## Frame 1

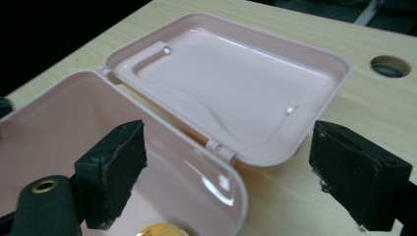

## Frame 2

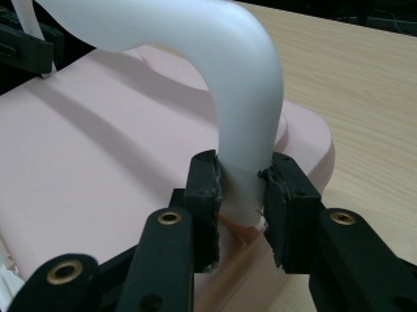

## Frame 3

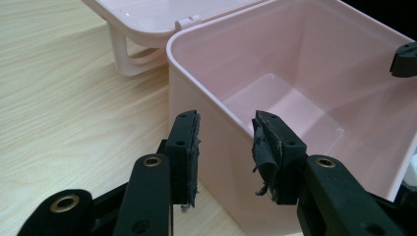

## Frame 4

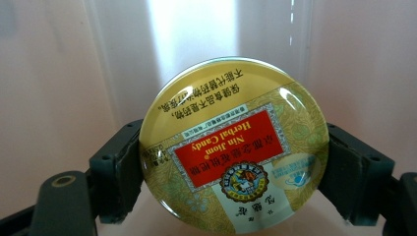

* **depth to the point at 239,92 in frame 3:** 300 mm
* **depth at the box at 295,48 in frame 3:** 289 mm
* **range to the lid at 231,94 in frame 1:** 228 mm
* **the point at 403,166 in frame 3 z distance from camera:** 109 mm
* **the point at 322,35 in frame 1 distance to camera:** 381 mm
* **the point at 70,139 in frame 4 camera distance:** 163 mm
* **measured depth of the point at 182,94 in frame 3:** 152 mm
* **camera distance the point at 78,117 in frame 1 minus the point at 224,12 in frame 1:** -246 mm
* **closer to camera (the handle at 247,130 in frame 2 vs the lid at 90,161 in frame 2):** the handle
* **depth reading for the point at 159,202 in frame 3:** 55 mm
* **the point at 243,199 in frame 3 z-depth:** 173 mm
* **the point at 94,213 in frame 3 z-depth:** 62 mm
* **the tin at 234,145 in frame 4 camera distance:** 68 mm
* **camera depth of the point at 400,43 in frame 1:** 341 mm
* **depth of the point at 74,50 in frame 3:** 294 mm
